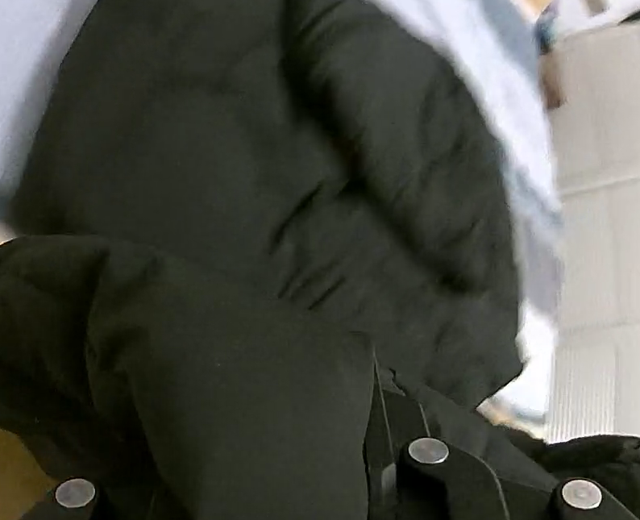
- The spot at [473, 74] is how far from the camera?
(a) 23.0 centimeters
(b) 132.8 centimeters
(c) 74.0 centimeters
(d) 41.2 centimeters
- c
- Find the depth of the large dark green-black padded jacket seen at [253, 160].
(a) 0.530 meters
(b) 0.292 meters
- b
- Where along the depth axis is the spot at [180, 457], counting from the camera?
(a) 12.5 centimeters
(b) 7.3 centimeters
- b
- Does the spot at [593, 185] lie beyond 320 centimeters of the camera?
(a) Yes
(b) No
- b
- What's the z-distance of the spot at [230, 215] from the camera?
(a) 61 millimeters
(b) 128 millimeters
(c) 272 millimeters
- c
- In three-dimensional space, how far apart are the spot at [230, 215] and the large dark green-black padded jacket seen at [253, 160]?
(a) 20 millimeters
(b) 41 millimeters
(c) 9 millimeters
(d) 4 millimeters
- b
